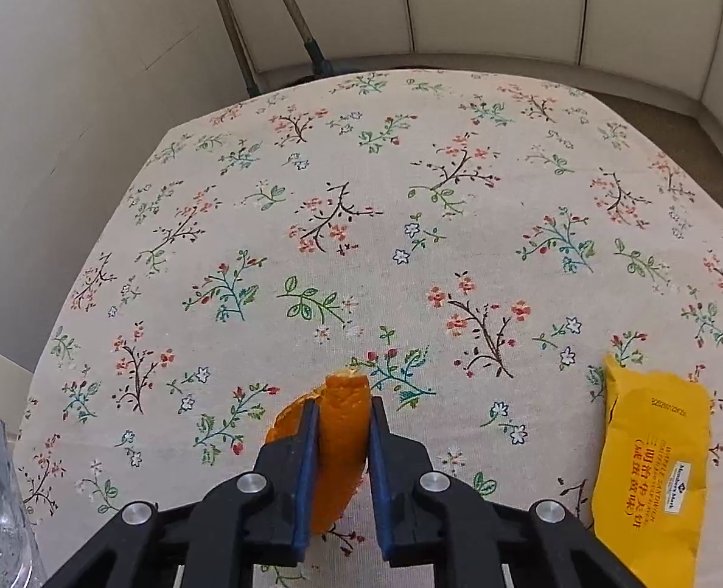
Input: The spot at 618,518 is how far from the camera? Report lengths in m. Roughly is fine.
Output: 0.10m
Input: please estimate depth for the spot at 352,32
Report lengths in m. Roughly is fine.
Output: 0.71m
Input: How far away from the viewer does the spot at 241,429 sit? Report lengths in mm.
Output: 172mm
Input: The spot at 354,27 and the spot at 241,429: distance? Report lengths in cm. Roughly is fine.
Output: 86cm
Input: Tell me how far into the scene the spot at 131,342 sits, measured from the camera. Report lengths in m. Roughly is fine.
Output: 0.21m
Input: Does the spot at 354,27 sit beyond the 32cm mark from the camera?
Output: yes
